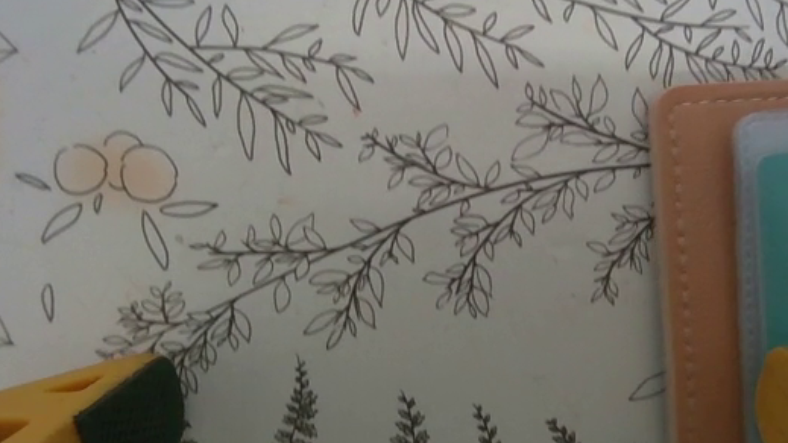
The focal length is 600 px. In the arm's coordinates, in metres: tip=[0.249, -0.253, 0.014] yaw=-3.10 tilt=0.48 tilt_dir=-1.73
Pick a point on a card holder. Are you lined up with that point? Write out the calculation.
Card holder: at (694, 117)
Where the gripper would land: (461, 367)
Offset right in the picture ≈ 0.040 m
Offset up in the picture ≈ 0.041 m
Picture right, in the arm's axes = (cos(yaw), sin(yaw)) = (cos(-3.10), sin(-3.10)) = (-0.999, -0.042)
Picture up, in the arm's axes = (-sin(yaw), cos(yaw)) = (0.042, -0.999)
Move = offset right × picture right + offset up × picture up = 0.040 × (-0.999, -0.042) + 0.041 × (0.042, -0.999) = (-0.038, -0.043) m
New position = tip + move = (0.249, -0.253) + (-0.038, -0.043) = (0.211, -0.296) m
Length of the move = √((-0.038)² + (-0.043)²) = 0.057 m
Lined up (within 0.02 m)? 0.057 ≥ 0.02, so no
